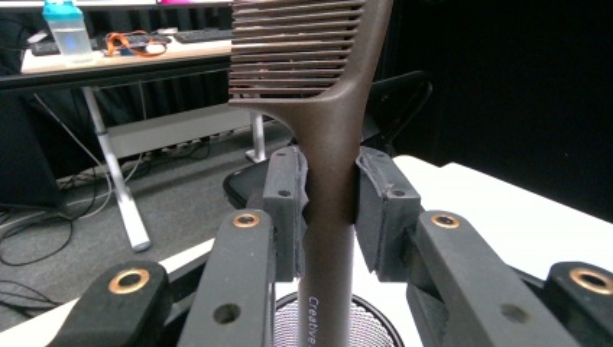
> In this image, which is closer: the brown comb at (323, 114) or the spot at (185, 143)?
the brown comb at (323, 114)
